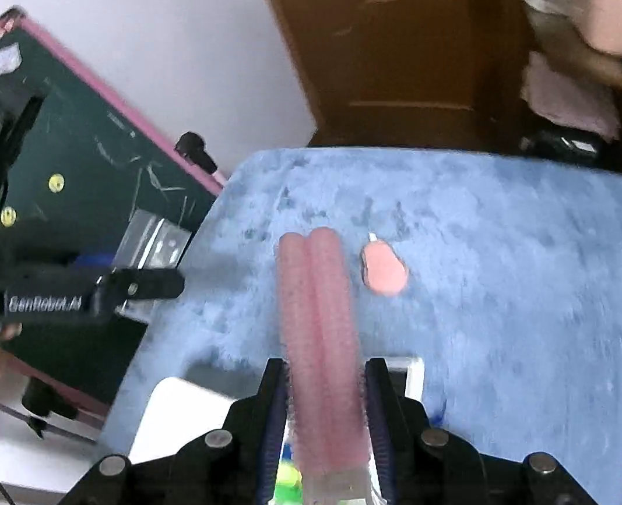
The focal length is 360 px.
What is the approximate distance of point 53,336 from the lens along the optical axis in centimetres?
46.9

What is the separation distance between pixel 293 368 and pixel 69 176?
59.3 centimetres

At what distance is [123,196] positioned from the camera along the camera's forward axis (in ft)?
1.915

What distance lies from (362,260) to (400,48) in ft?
3.614

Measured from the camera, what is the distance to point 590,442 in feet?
0.701

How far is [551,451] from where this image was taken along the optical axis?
22.6 centimetres

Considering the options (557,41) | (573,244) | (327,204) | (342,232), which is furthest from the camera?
(557,41)

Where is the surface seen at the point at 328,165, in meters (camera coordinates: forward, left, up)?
(0.530, -0.025, 0.131)

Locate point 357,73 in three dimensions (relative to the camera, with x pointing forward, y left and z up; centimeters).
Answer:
(132.6, -17.8, 72.9)

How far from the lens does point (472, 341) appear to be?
314mm

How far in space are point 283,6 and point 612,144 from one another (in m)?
1.224

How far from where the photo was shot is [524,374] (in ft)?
0.907

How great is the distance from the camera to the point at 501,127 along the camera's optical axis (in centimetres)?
121.2

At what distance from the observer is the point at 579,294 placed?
0.297m

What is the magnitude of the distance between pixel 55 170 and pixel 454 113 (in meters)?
1.351

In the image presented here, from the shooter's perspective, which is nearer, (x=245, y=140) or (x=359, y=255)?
(x=359, y=255)

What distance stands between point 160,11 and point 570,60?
0.995 m

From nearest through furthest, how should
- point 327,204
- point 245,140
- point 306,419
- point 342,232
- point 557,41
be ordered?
1. point 306,419
2. point 342,232
3. point 327,204
4. point 557,41
5. point 245,140

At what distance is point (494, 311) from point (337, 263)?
262 millimetres

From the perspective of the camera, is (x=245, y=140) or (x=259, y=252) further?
(x=245, y=140)

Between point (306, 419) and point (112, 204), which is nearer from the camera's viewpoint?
point (306, 419)

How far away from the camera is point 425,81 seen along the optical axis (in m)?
1.226

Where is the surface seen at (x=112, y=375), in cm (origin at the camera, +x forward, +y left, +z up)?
(53.7, 35.2, -21.0)
